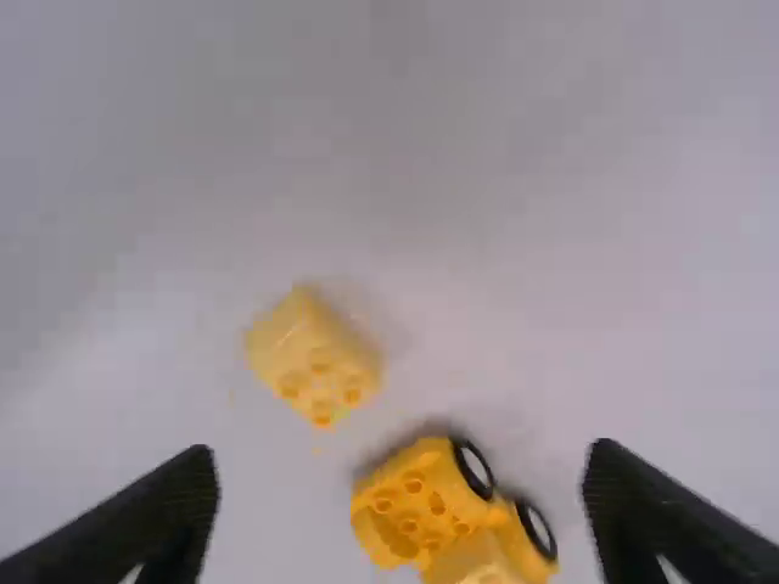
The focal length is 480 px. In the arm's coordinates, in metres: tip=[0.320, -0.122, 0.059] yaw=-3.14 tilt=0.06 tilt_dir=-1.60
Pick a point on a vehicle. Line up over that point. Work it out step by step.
Vehicle: pixel (420, 504)
Where the gripper would land: (400, 297)
Offset right in the picture ≈ 0.007 m
Offset up in the picture ≈ -0.081 m
Picture right, in the arm's axes = (cos(yaw), sin(yaw)) = (cos(-3.14), sin(-3.14)) = (-1.000, -0.002)
Picture up, in the arm's axes = (-sin(yaw), cos(yaw)) = (0.002, -1.000)
Move = offset right · picture right + offset up · picture up = 0.007 · (-1.000, -0.002) + (-0.081) · (0.002, -1.000) = (-0.007, 0.081) m
New position = tip + move = (0.320, -0.122) + (-0.007, 0.081) = (0.313, -0.041) m
Distance to move = √((-0.007)² + 0.081²) = 0.081 m
Already lined up (within 0.02 m)? 0.081 ≥ 0.02, so no
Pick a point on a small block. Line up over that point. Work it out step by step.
Small block: pixel (315, 359)
Where the gripper would land: (400, 297)
Offset right in the picture ≈ -0.030 m
Offset up in the picture ≈ -0.016 m
Picture right, in the arm's axes = (cos(yaw), sin(yaw)) = (cos(-3.14), sin(-3.14)) = (-1.000, -0.002)
Picture up, in the arm's axes = (-sin(yaw), cos(yaw)) = (0.002, -1.000)
Move = offset right · picture right + offset up · picture up = -0.030 · (-1.000, -0.002) + (-0.016) · (0.002, -1.000) = (0.030, 0.016) m
New position = tip + move = (0.320, -0.122) + (0.030, 0.016) = (0.350, -0.106) m
Distance to move = √(0.030² + 0.016²) = 0.034 m
Already lined up (within 0.02 m)? 0.034 ≥ 0.02, so no
